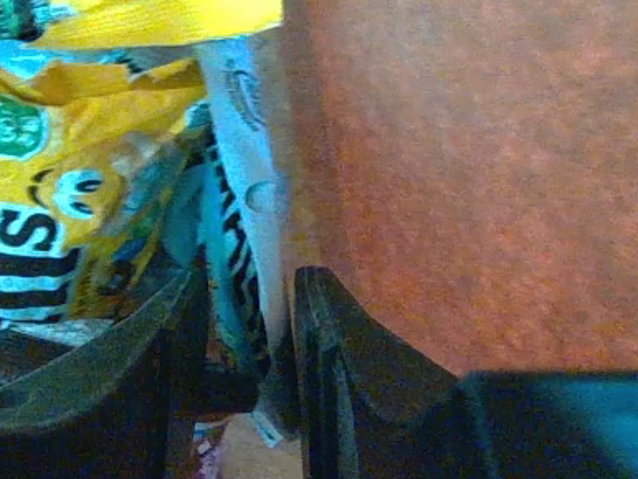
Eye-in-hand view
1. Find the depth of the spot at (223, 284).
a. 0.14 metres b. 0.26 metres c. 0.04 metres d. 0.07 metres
a
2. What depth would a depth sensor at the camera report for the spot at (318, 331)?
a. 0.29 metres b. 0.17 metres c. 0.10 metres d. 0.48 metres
c
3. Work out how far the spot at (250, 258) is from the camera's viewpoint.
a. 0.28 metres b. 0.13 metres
b
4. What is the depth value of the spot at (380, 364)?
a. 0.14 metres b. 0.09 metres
b
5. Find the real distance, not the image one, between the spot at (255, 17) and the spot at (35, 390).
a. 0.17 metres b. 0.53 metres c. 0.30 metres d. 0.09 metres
d
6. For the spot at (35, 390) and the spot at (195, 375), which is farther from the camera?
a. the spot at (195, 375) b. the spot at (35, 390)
a
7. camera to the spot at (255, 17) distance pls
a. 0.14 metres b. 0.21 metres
a
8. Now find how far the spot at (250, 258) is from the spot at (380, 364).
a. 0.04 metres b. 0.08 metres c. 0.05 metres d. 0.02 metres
c
